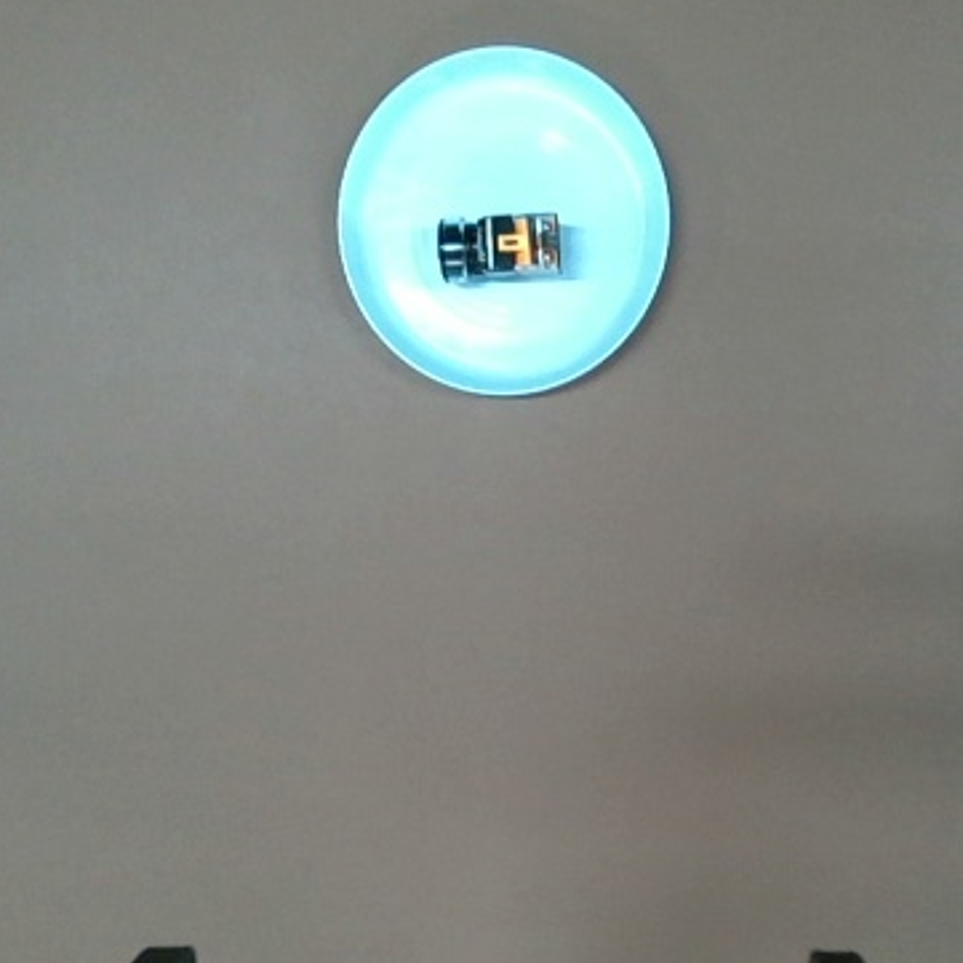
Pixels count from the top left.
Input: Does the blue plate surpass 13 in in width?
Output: no
